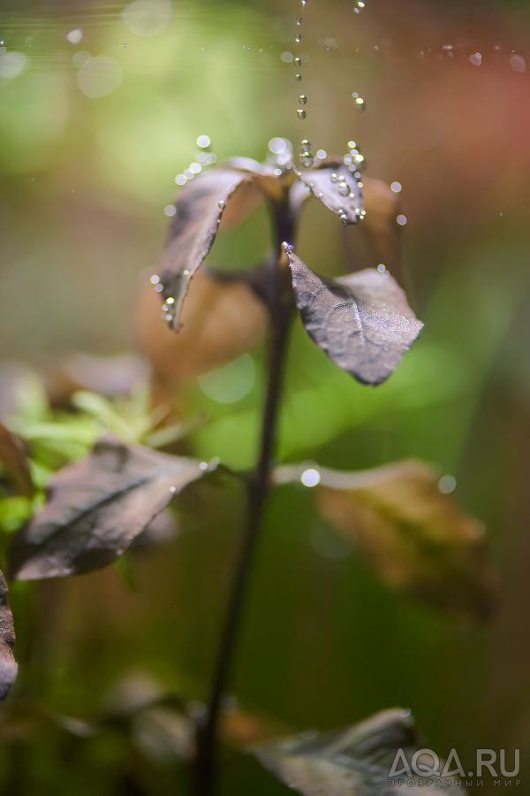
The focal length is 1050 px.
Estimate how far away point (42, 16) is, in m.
0.137
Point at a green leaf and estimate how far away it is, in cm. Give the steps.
Position in the image: (99, 508)
Edge pixels: (12, 570), (191, 459)
Size in pixels = sqrt((191 - 12)^2 + (570 - 459)^2) = 211 px
Real size: about 2.2 cm
Depth = focal length * real size / size in pixels = 1050 * 2.2 / 211 = 10.9 cm
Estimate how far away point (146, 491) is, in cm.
11.2
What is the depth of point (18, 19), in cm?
13.6
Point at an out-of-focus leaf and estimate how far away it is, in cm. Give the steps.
Position in the image: (412, 533)
Edge pixels: (286, 468), (495, 599)
Size in pixels = sqrt((495 - 286)^2 + (599 - 468)^2) = 247 px
Real size: about 3.1 cm
Depth = focal length * real size / size in pixels = 1050 * 3.1 / 247 = 13.2 cm
